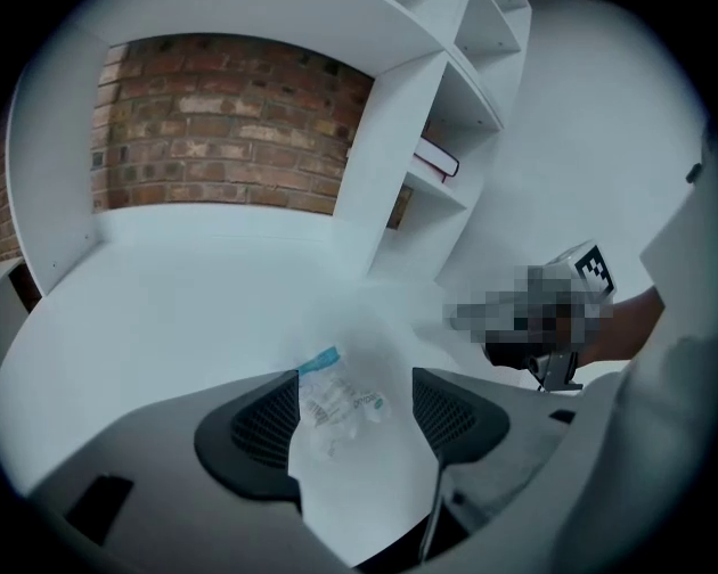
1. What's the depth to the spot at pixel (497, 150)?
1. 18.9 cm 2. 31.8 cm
2. 31.8 cm
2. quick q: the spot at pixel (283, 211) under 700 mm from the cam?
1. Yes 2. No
1. Yes
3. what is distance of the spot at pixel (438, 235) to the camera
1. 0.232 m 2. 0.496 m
2. 0.496 m
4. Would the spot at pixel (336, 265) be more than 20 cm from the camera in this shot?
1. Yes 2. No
1. Yes
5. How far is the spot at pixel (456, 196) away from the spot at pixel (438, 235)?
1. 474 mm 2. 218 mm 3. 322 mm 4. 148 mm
4. 148 mm
